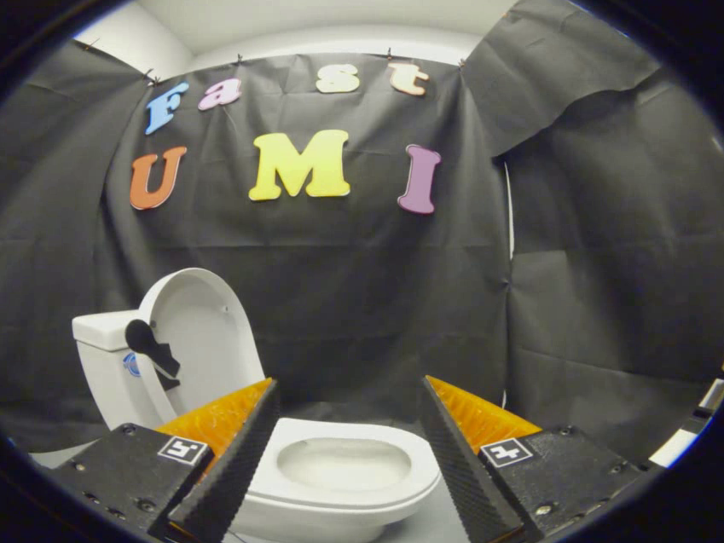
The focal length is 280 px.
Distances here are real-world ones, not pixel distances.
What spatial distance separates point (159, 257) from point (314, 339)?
32.17 inches

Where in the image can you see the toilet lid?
[204,340]

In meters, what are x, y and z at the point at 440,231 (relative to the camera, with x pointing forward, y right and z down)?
(1.076, 0.319, -0.187)

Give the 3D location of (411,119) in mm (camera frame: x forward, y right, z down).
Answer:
(1018, 221, -766)

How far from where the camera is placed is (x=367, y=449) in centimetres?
48.8

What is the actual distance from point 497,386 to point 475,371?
0.140 meters

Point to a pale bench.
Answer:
[434, 535]

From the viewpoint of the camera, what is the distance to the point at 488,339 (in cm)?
103.6

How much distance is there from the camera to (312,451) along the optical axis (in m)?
0.481

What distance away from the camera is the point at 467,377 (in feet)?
3.461

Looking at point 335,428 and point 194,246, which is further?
point 194,246

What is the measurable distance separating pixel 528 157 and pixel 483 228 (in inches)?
15.24

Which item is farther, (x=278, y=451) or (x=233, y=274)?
(x=233, y=274)

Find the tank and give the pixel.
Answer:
[101, 366]

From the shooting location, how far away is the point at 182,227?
99.2cm

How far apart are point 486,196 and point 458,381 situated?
90.7 cm

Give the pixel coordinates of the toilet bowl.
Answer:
(340, 482)

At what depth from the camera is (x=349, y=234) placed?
3.441 feet

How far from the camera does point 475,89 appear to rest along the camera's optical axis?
94.6cm

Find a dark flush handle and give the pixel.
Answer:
(151, 346)

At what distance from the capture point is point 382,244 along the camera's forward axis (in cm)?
106.6
